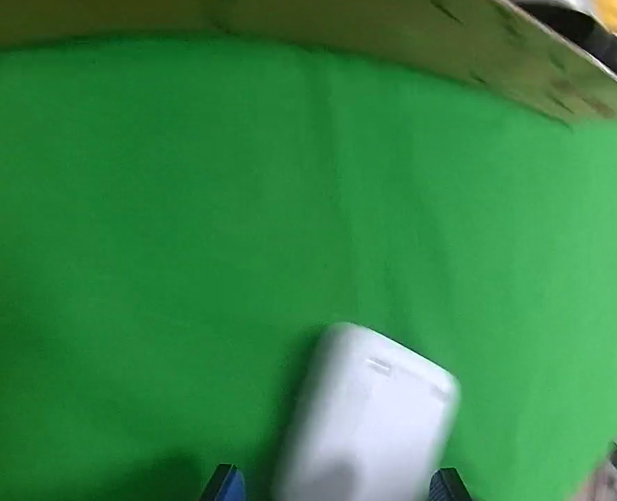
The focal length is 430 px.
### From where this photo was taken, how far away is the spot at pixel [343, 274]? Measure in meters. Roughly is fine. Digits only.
0.15

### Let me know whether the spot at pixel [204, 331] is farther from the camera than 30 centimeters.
Nope.

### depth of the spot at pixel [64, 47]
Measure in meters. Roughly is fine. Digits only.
0.11

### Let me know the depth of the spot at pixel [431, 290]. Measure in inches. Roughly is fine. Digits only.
7

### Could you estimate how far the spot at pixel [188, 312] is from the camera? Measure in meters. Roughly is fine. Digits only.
0.12

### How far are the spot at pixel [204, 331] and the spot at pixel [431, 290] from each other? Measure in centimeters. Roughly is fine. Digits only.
10

